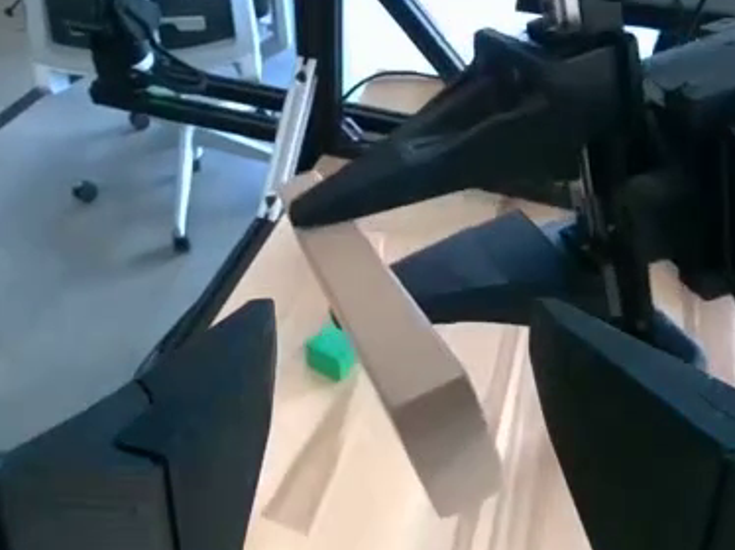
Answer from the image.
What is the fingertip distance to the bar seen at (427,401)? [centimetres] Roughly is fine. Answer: Something like 2 centimeters.
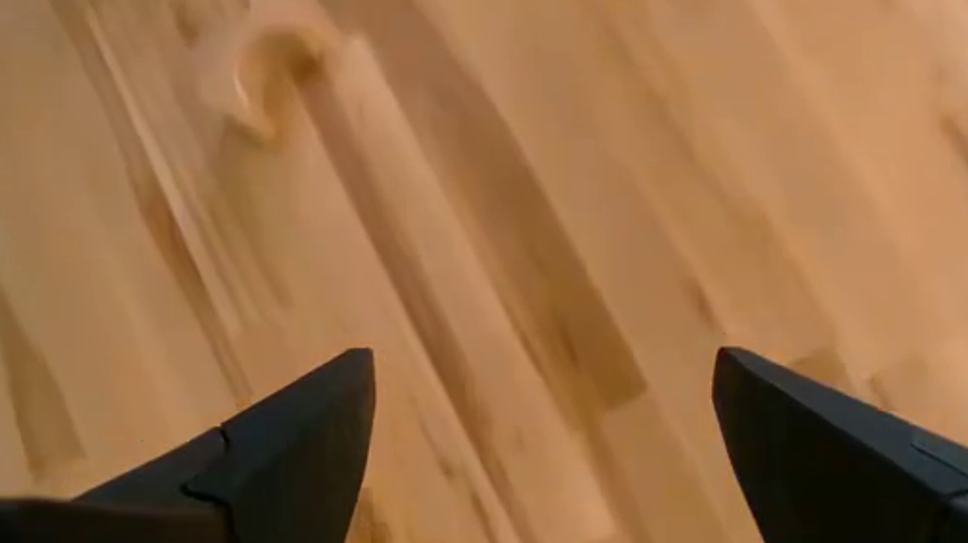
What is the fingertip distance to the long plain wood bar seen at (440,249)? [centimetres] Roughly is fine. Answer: Something like 20 centimeters.
